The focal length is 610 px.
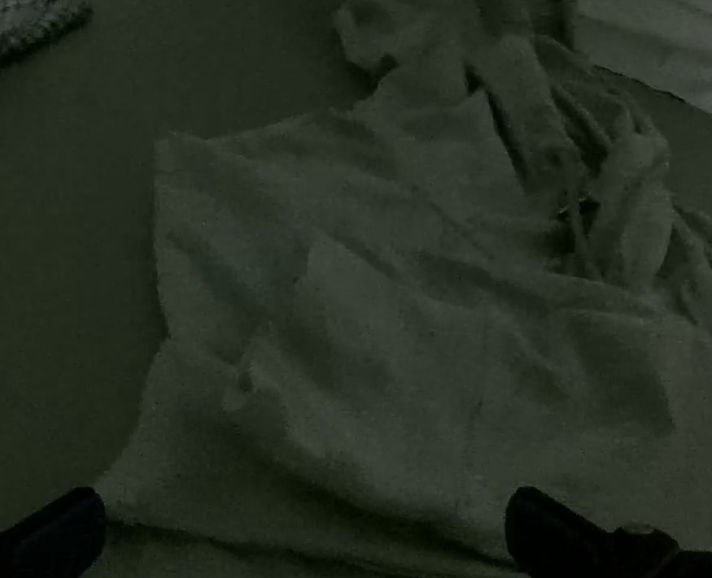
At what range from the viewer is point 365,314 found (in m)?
0.213

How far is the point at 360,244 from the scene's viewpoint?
240 mm

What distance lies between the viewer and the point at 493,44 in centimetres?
32.8

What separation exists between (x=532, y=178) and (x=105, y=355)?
0.218m

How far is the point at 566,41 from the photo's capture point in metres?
0.413

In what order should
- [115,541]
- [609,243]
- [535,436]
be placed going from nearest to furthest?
[115,541] < [535,436] < [609,243]

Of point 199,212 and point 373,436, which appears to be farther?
point 199,212

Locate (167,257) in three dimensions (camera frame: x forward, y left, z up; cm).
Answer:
(22.2, 7.0, 1.3)

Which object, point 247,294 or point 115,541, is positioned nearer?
point 115,541

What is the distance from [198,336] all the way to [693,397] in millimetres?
199

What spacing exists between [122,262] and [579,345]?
190 mm

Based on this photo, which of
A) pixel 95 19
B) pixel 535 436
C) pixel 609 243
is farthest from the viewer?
pixel 95 19

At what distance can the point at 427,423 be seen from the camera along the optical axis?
0.646 ft

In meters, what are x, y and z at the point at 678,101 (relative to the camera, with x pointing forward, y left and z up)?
(0.434, -0.264, 0.158)

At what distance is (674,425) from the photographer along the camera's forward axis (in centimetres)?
21.7

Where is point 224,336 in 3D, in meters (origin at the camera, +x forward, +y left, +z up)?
(0.205, 0.045, -0.016)

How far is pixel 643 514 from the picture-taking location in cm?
19.5

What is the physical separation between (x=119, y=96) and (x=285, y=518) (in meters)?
0.252

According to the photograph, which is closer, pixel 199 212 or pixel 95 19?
pixel 199 212

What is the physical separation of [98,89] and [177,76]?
0.046 meters

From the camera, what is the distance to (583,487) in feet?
0.650

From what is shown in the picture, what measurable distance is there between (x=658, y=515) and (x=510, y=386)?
76 mm

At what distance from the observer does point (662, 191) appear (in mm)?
277
